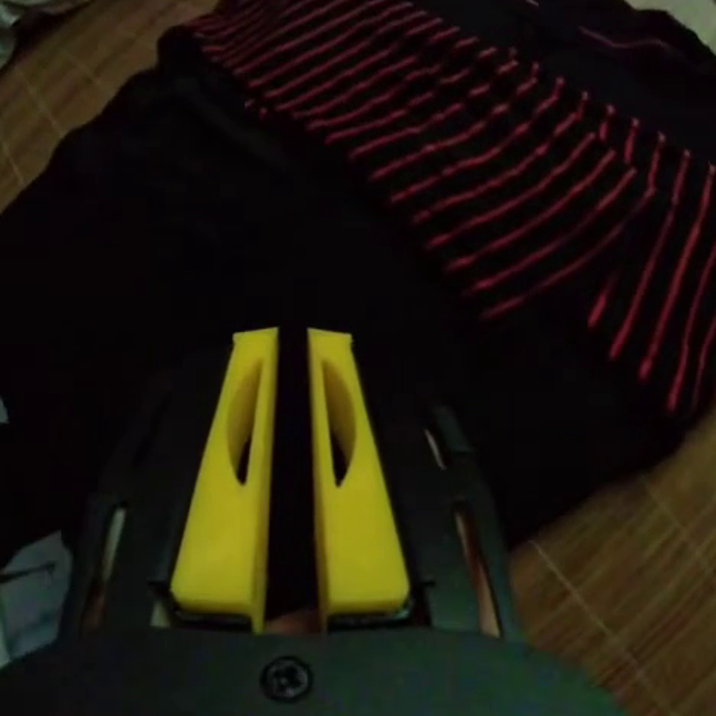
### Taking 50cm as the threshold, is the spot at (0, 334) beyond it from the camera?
no

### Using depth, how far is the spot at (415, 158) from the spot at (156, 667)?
26.4cm

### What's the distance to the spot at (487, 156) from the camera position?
23.7cm

